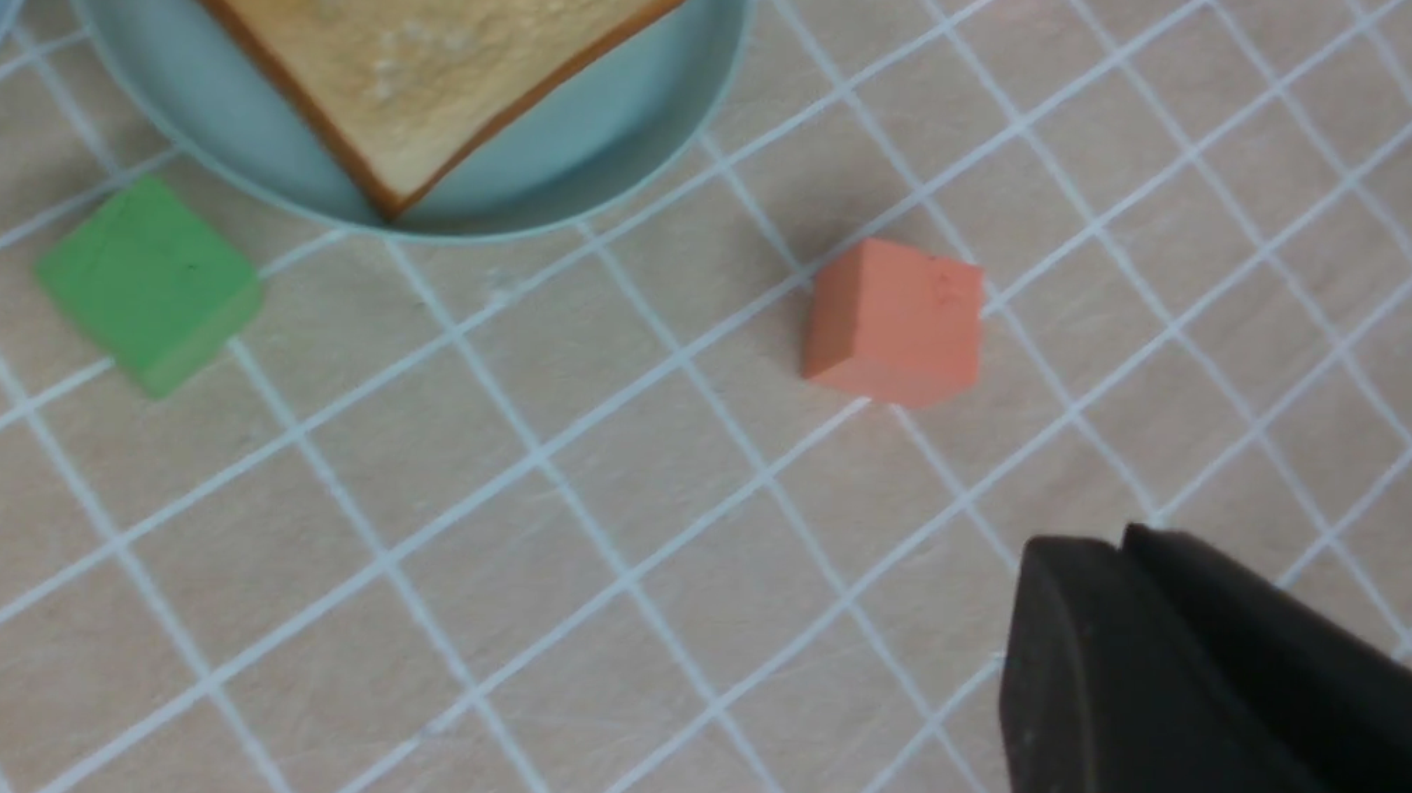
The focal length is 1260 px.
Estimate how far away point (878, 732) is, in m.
0.337
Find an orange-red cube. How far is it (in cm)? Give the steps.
Position in the image: (894, 308)
Endpoints: (813, 307), (979, 340)
Span in the image = √((979 − 813)² + (340 − 307)²) = 169 px
Physical span ≈ 4.6 cm
Depth = focal length × physical span / span in the image = 1260 × 4.6 / 169 = 34.3 cm
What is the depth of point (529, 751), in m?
0.313
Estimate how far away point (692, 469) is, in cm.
34.3
